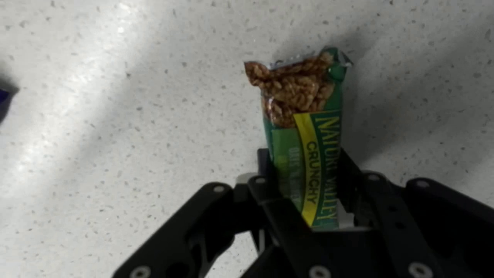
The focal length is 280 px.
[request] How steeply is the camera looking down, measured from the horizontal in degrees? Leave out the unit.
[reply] 70
